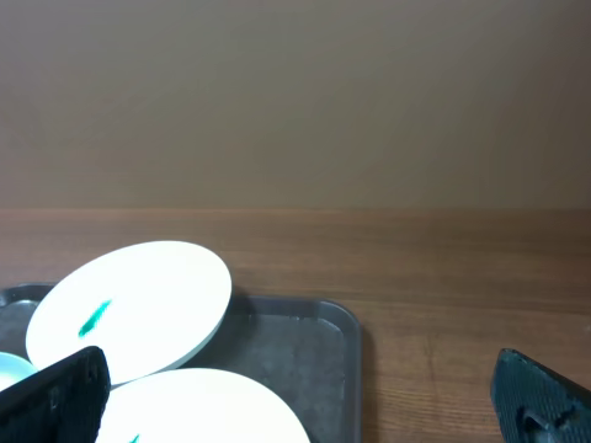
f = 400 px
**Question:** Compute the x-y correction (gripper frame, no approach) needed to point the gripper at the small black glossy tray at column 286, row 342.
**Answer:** Left by 1.4 centimeters; down by 18.1 centimeters.

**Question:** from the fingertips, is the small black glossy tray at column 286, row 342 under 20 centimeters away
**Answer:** No.

